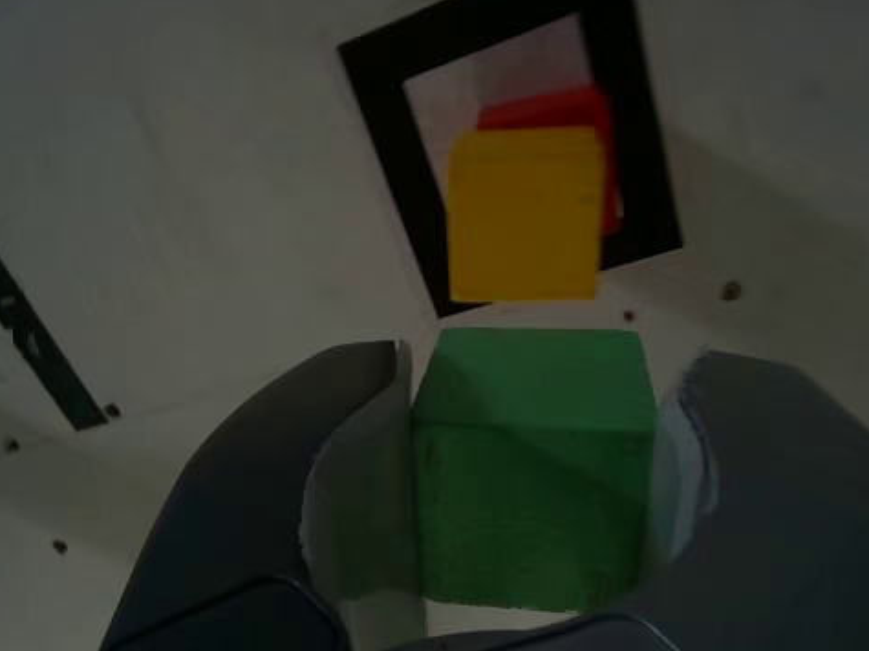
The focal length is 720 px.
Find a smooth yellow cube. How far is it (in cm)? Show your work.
Pixel: (522, 187)
Opposite edges: (449, 215), (600, 215)
Size in pixels = 600 − 449 = 151 px
Physical size ≈ 4.4 cm
Distance = focal length × physical size ÷ size in pixels = 720 × 4.4 ÷ 151 = 21.0 cm
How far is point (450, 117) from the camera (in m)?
0.252
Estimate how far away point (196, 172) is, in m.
0.274
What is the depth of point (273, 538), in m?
0.076
